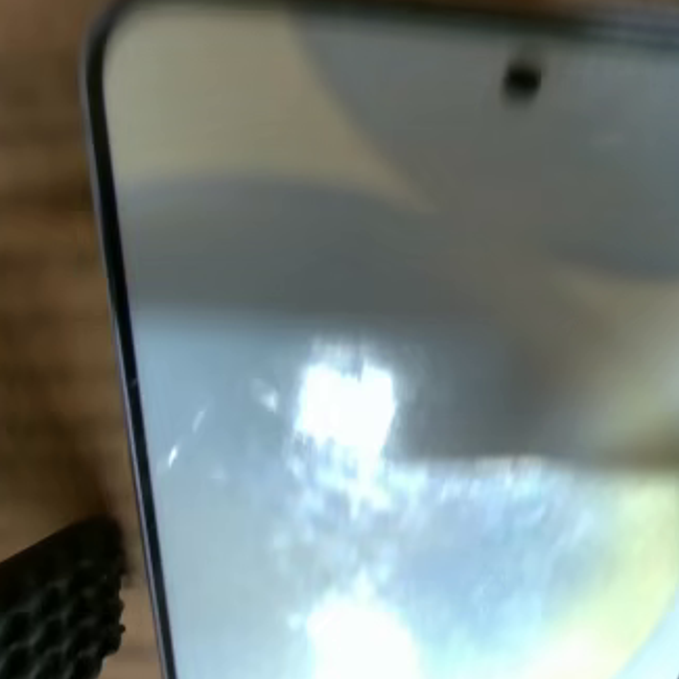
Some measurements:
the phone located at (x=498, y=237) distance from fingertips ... 5.1 cm
